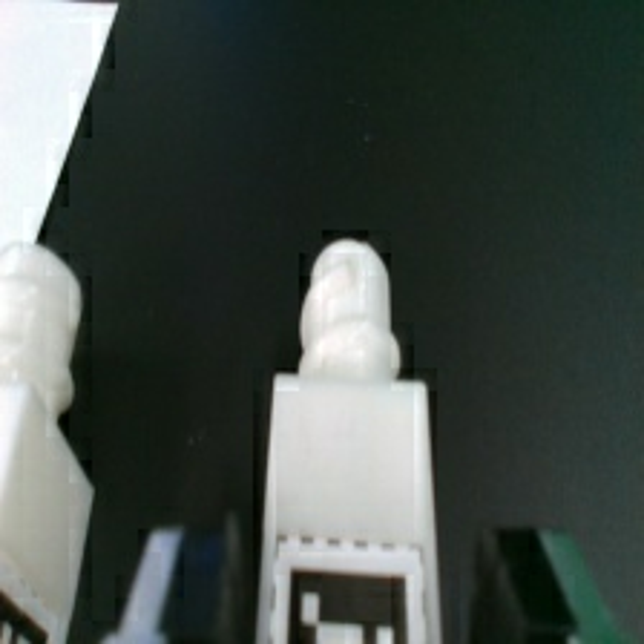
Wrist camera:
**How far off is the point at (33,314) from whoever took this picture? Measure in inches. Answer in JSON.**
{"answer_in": 4.2}

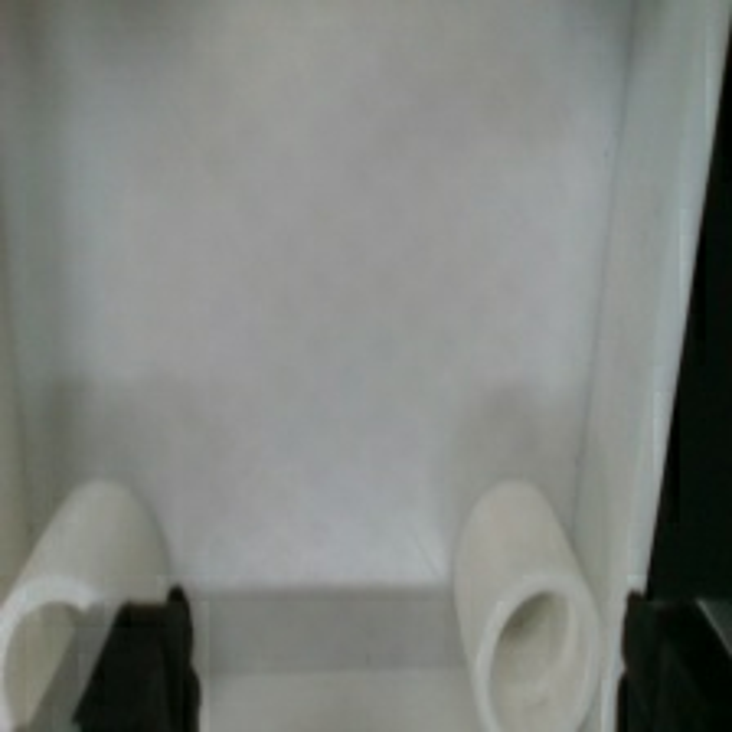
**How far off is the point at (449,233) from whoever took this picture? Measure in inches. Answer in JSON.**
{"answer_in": 5.4}

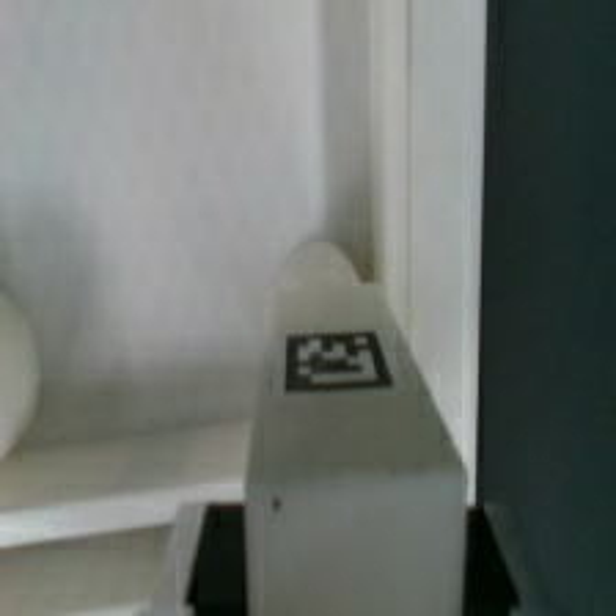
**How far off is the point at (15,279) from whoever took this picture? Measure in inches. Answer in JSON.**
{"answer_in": 5.9}

